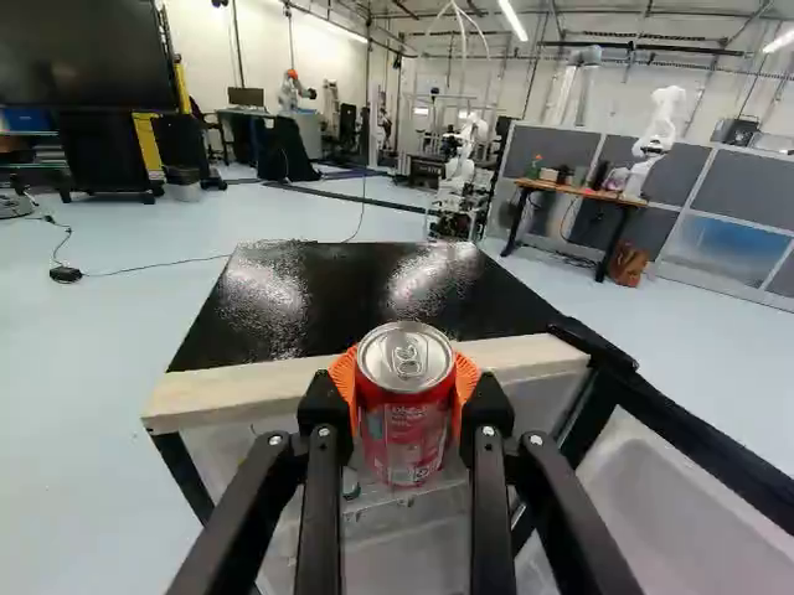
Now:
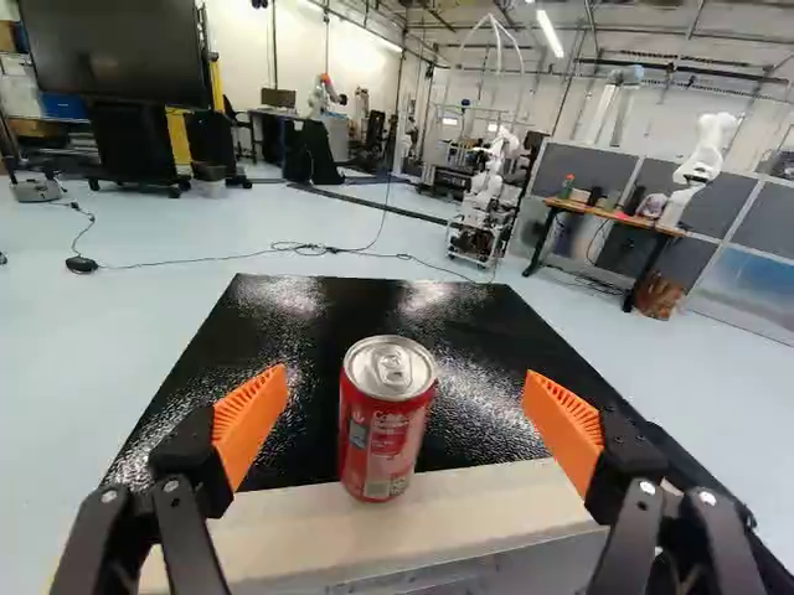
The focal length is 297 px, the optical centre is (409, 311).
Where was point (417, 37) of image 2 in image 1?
[382, 28]
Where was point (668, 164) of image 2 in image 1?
[628, 139]
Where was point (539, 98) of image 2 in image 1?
[506, 83]
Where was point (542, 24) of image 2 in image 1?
[504, 9]
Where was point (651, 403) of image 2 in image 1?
hidden
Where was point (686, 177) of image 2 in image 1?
[643, 150]
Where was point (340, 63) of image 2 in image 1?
[306, 58]
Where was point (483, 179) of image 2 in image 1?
[455, 164]
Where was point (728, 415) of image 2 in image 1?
[693, 365]
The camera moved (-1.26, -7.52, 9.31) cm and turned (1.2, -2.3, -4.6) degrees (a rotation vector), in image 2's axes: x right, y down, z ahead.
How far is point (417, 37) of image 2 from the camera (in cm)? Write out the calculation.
Same point in image 1: (382, 28)
Lens distortion: small
Corrected for the turn = (382, 28) rotated by (-1.2, 2.3, 4.6) degrees = (416, 39)
Disparity in y = 39 - 37 = 2 px, too small to triangulate
Depth by eye ≈ 675.9 cm
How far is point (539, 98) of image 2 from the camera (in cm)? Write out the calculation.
Same point in image 1: (506, 83)
Lens distortion: small
Corrected for the turn = (506, 83) rotated by (-1.2, 2.3, 4.6) degrees = (536, 98)
Disparity in x = 536 - 539 = -3 px, too small to triangulate
Depth by eye ≈ 644.5 cm
